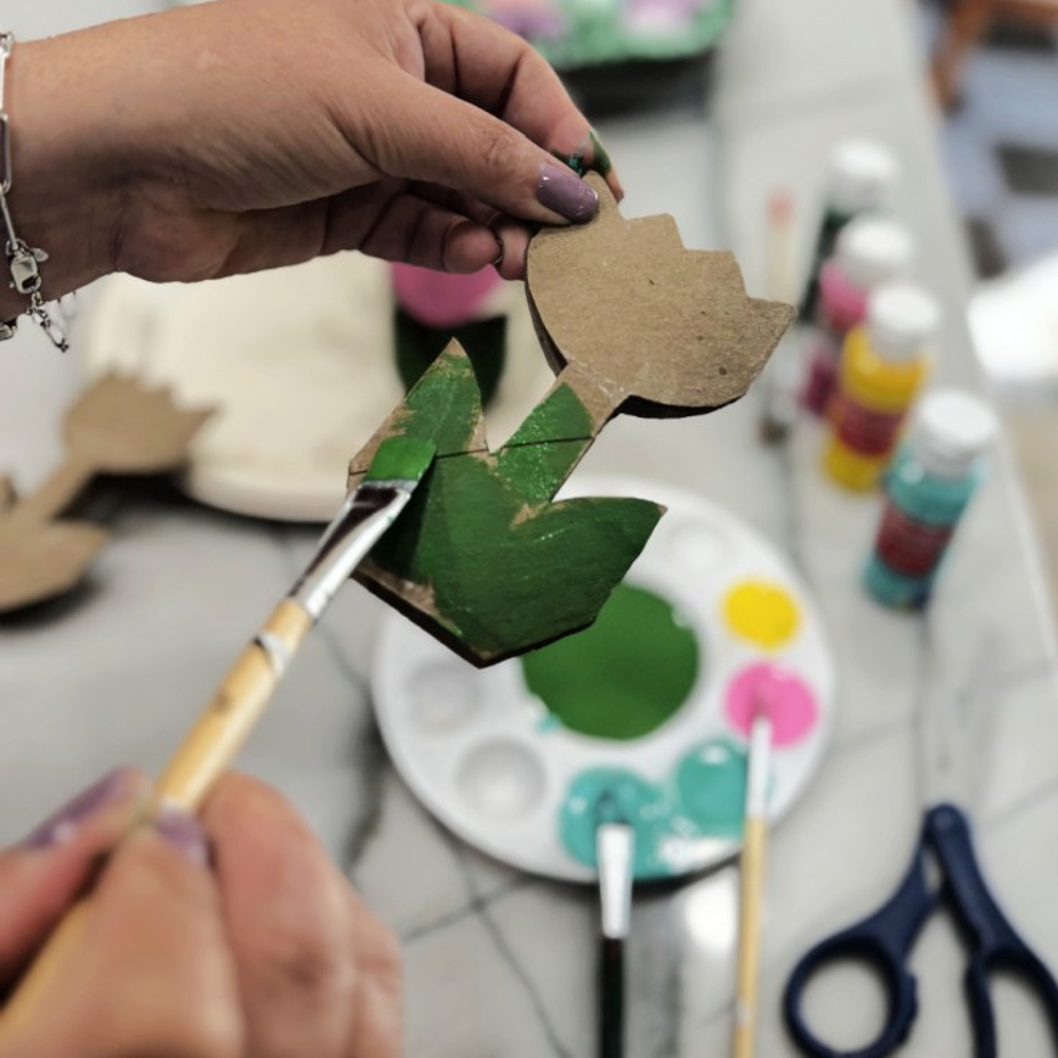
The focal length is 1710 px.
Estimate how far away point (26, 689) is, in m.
0.622
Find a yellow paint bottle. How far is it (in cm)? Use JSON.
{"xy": [879, 382], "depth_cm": 68.2}
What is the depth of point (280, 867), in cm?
46.0
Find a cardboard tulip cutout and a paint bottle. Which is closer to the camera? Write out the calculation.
Cardboard tulip cutout: at (600, 368), depth ≈ 55.0 cm
Paint bottle: at (928, 497), depth ≈ 64.6 cm
Comparison: 55.0 < 64.6
Closer to the camera: cardboard tulip cutout
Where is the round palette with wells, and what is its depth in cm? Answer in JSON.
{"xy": [623, 705], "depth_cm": 62.9}
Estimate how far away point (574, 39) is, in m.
0.852
